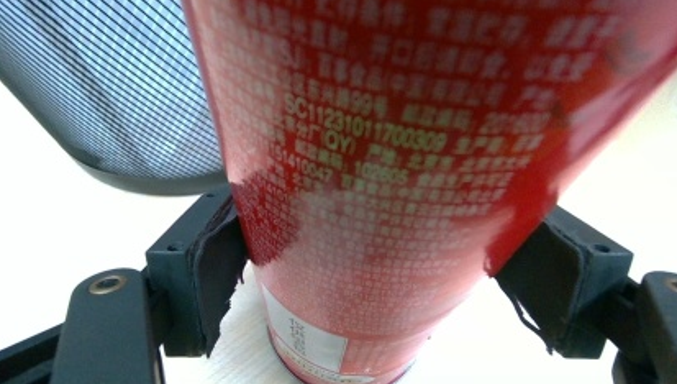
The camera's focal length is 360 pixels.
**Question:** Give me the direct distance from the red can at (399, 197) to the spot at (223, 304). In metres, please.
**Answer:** about 0.055 m

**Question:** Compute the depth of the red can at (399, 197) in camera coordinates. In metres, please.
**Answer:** about 0.047 m

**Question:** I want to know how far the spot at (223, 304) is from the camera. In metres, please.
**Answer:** about 0.082 m

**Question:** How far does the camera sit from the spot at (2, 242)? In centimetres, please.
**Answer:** about 18.0 cm

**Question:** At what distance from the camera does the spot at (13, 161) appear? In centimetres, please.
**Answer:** about 21.3 cm

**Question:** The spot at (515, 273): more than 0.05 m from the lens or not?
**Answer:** yes

